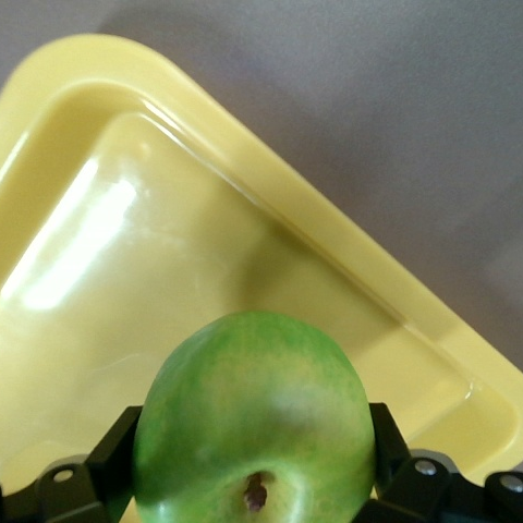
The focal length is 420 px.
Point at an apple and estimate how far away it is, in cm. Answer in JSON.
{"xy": [256, 421], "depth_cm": 11.2}
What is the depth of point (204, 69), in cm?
15.1
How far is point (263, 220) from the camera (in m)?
0.174
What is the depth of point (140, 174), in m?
0.164
